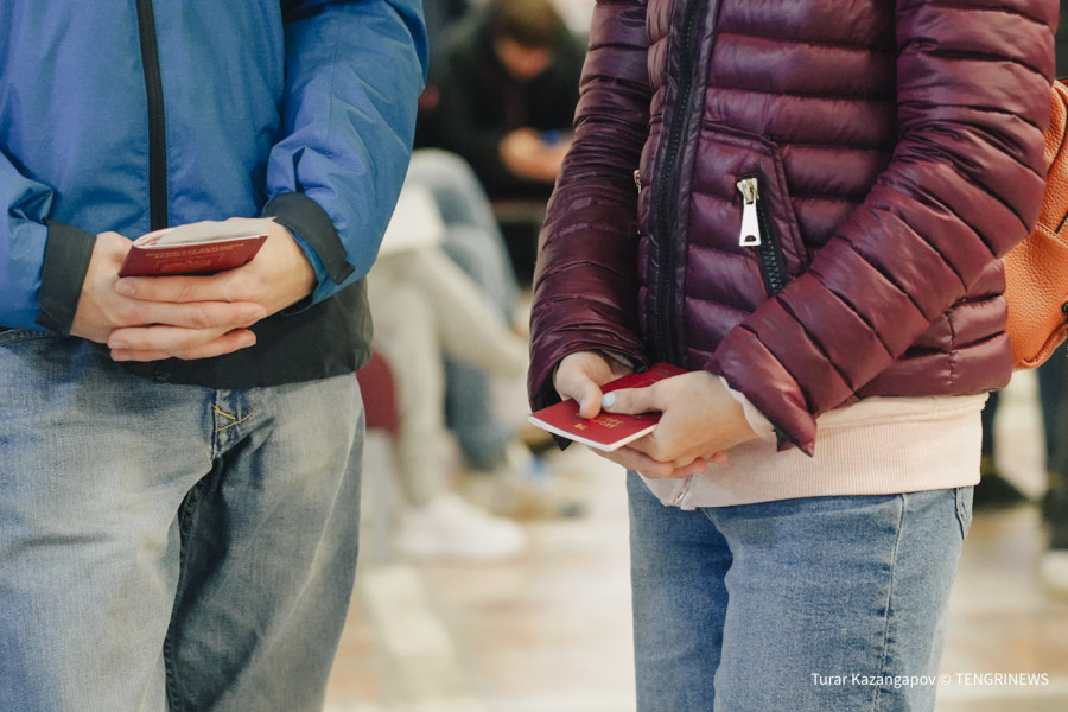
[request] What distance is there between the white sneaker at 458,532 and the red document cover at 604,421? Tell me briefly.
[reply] Around 1.98 metres, point to point.
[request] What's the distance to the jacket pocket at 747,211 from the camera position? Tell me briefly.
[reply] Looks like 1.35 metres.
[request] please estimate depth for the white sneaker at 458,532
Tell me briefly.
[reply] Approximately 3.34 metres.
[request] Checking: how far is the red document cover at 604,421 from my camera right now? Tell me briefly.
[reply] Around 1.39 metres.
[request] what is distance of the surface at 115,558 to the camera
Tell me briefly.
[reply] Depth: 1.41 metres.
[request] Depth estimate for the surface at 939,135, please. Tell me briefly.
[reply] The depth is 1.28 metres.
